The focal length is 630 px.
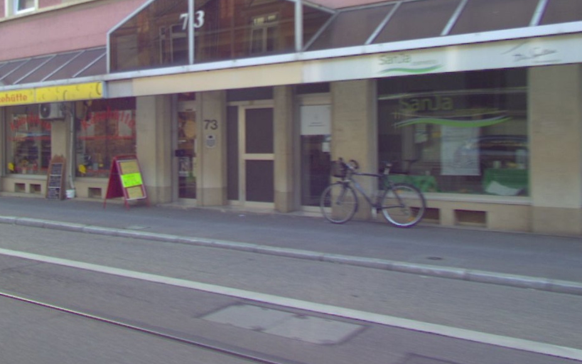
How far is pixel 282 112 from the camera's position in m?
12.1

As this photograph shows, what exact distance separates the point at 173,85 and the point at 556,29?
20.3ft

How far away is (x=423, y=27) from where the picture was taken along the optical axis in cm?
1079

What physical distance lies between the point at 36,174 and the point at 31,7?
4.52 m

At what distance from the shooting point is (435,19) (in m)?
10.5

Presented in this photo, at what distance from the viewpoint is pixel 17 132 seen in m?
17.6

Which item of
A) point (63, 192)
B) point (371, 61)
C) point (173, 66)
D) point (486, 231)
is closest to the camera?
point (371, 61)

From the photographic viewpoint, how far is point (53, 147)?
50.7ft

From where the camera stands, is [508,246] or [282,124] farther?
[282,124]

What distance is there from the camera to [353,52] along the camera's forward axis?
31.8 ft

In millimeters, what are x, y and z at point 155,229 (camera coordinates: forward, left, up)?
(10282, 2253, -784)

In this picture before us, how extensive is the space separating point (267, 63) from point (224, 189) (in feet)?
12.3

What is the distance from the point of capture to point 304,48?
33.3 feet

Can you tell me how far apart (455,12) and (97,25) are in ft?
28.2

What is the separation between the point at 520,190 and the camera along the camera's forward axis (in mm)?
10570

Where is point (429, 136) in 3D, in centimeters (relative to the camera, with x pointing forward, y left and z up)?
(1444, -291, 98)

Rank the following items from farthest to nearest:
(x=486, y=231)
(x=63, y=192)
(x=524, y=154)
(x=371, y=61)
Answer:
(x=63, y=192)
(x=524, y=154)
(x=486, y=231)
(x=371, y=61)

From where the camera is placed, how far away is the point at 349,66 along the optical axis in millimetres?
9774

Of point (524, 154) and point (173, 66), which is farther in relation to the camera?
point (524, 154)

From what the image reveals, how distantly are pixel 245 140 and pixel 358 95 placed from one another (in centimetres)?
289

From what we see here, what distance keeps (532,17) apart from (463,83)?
5.72 meters

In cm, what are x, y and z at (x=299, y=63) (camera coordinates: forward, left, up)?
(1015, -13, 184)

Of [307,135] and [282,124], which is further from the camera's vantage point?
[307,135]
